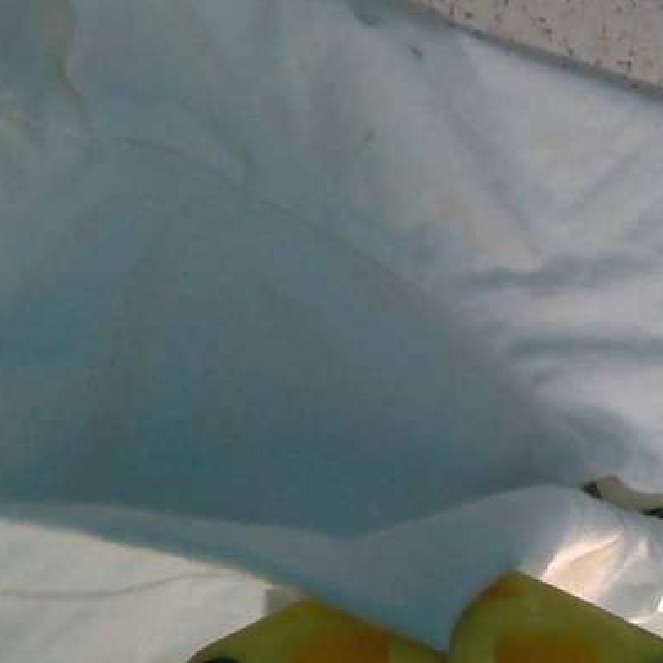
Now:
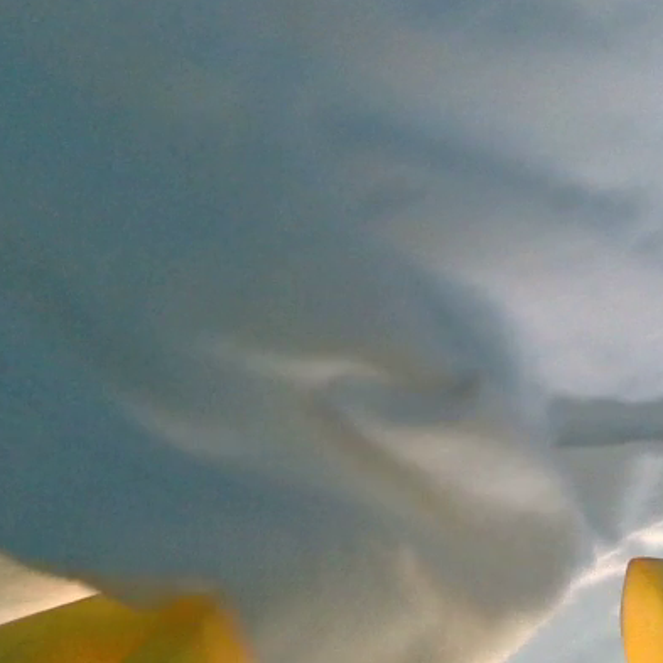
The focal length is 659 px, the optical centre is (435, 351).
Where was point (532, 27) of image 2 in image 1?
[612, 265]
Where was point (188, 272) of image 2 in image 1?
[456, 421]
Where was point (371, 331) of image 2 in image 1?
[546, 435]
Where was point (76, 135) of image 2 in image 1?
[410, 374]
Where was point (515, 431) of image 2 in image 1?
[645, 482]
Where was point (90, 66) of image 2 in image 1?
[414, 346]
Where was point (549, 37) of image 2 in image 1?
[623, 266]
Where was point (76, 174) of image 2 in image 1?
[411, 389]
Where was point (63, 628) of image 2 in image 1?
on the gripper
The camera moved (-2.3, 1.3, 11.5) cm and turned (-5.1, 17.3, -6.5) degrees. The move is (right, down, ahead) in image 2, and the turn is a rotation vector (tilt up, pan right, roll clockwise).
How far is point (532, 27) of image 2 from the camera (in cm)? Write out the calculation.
Match in image 1: (612, 265)
Lens distortion: small
Corrected for the turn = (612, 265) rotated by (5.1, -17.3, 6.5) degrees = (422, 218)
Shift in y = 218 - 27 = 191 px
Pixels from centre = 218 - 351 = -133 px
Depth = (focal length * move down - pixels from centre * move ahead) / shift = (659 * 1.3 - (-133) * 11.5) / 191 = (856.7 - (-1529.5)) / 191 = 2386.2 / 191 = 12.5 cm
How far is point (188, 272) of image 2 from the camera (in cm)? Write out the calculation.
Match in image 1: (456, 421)
Lens distortion: small
Corrected for the turn = (456, 421) rotated by (5.1, -17.3, 6.5) degrees = (248, 354)
Shift in y = 354 - 272 = 82 px
Pixels from centre = 354 - 351 = 3 px
Depth = (focal length * move down - pixels from centre * move ahead) / shift = (659 * 1.3 - 3 * 11.5) / 82 = (856.7 - 34.5) / 82 = 822.2 / 82 = 10.0 cm
